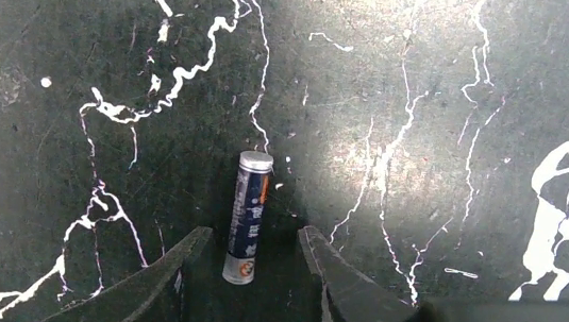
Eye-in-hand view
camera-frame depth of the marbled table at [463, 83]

14.1 cm

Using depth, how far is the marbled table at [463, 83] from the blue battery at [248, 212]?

7.6 cm

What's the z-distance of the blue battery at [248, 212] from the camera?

14.1 cm

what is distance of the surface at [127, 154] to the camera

14.1 cm

